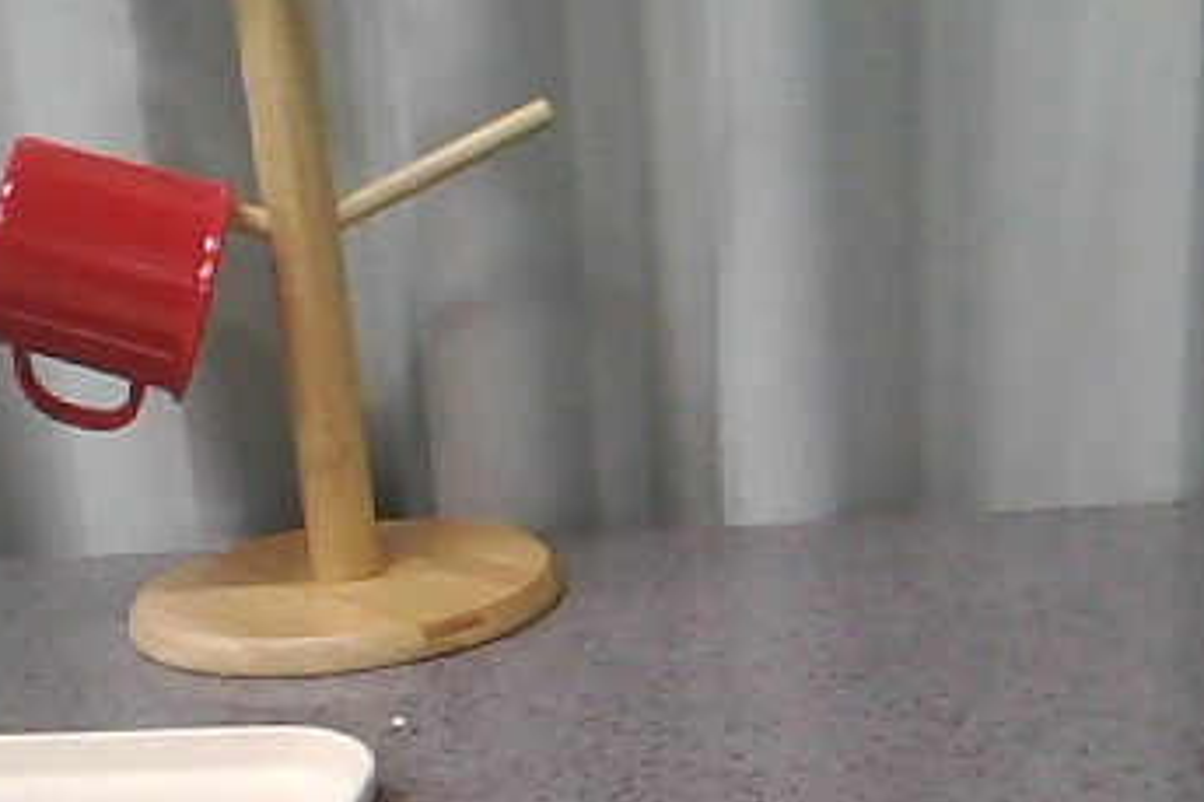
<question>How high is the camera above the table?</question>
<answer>179 mm</answer>
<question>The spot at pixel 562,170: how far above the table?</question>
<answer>136 mm</answer>
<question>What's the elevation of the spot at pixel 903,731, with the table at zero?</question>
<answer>0 mm</answer>
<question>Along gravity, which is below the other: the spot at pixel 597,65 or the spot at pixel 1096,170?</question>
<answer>the spot at pixel 1096,170</answer>
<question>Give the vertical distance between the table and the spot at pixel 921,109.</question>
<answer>148 mm</answer>
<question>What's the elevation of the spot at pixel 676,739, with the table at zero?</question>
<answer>0 mm</answer>
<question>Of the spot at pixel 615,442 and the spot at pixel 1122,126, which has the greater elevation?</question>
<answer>the spot at pixel 1122,126</answer>
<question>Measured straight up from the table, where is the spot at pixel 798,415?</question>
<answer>41 mm</answer>
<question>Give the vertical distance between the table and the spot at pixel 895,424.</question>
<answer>33 mm</answer>
